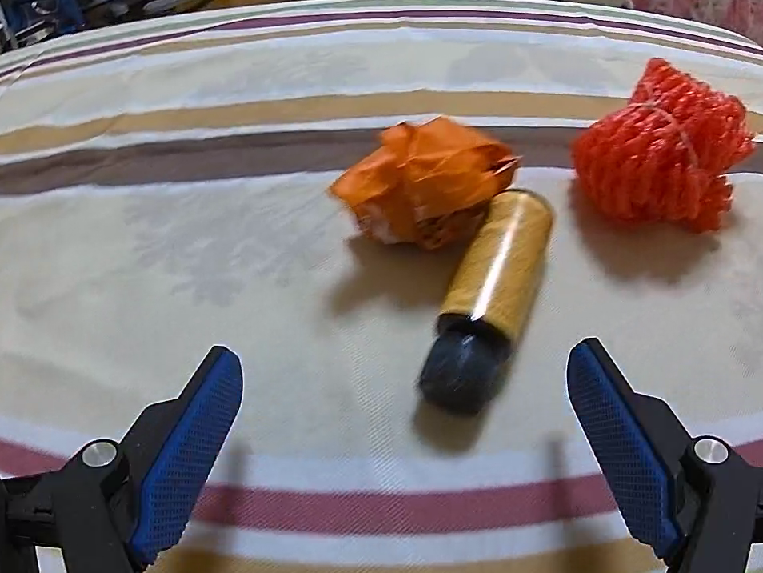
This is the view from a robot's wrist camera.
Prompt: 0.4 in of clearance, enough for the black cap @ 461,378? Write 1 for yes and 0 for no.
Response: 0

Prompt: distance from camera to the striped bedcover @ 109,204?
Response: Approx. 7.3 in.

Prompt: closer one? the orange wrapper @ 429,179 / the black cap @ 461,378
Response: The black cap.

